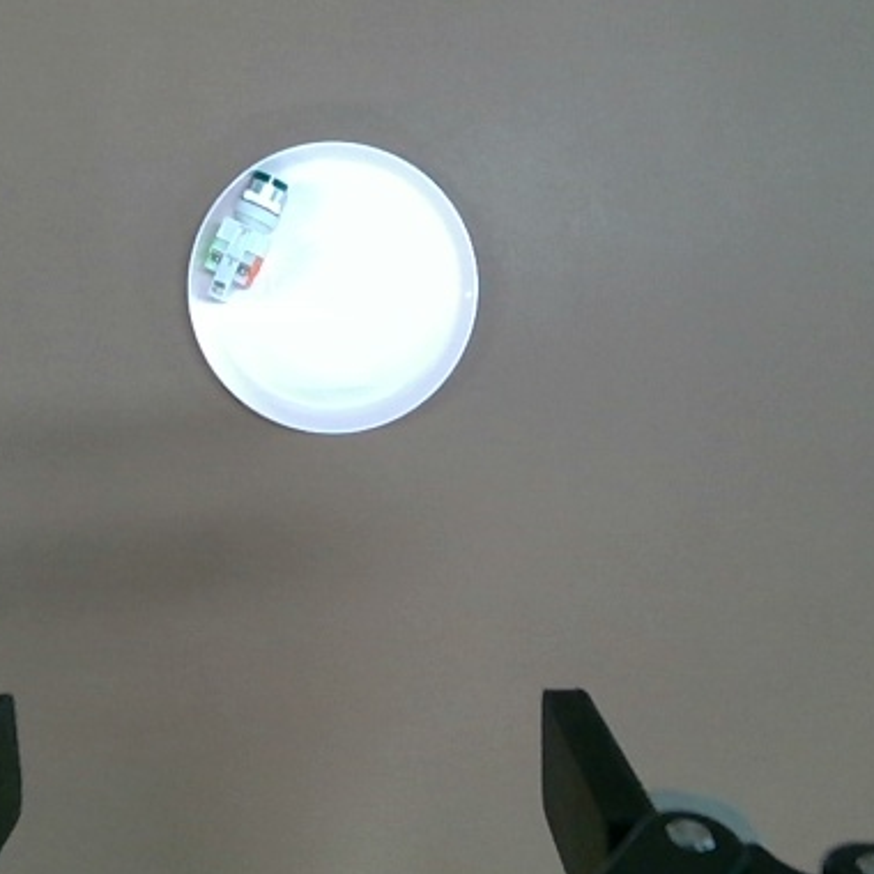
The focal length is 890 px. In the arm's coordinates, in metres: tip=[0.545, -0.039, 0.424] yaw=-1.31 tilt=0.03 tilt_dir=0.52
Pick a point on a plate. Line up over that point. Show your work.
Plate: pixel (350, 325)
Where the gripper would land: (320, 418)
Gap right in the picture: about 0.021 m
Gap up in the picture: about 0.060 m
Picture right, in the arm's axes = (cos(yaw), sin(yaw)) = (cos(-1.31), sin(-1.31)) = (0.258, -0.966)
Picture up, in the arm's axes = (-sin(yaw), cos(yaw)) = (0.966, 0.258)
Move = gap right * picture right + gap up * picture up = 0.021 * (0.258, -0.966) + 0.060 * (0.966, 0.258) = (0.063, -0.005) m
New position = tip + move = (0.545, -0.039) + (0.063, -0.005) = (0.608, -0.044) m
Length of the move = sqrt(0.063^2 + (-0.005)^2) = 0.063 m
Lined up already (within 0.02 m)? 0.063 >= 0.02, so no
